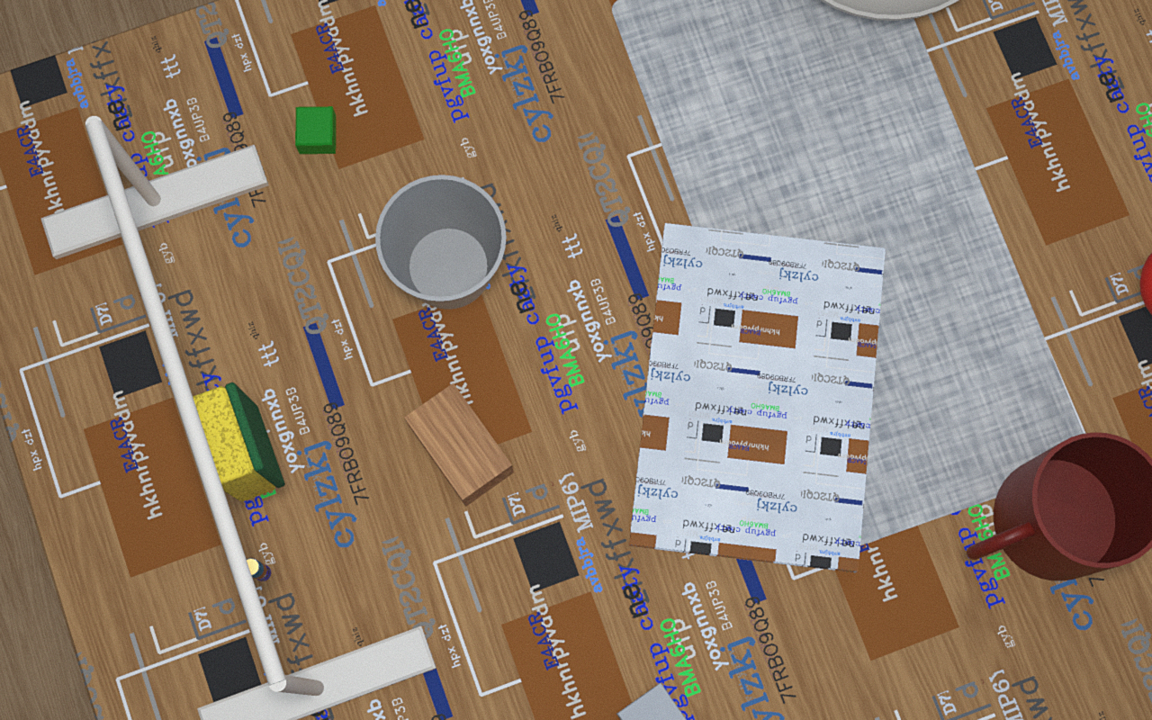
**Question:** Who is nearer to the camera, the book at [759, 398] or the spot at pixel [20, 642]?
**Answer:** The book at [759, 398].

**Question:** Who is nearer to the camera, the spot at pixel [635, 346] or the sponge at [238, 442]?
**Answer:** The sponge at [238, 442].

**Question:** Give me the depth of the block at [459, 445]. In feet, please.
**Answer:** 4.0 ft.

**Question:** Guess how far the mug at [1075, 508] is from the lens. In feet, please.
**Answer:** 4.0 ft.

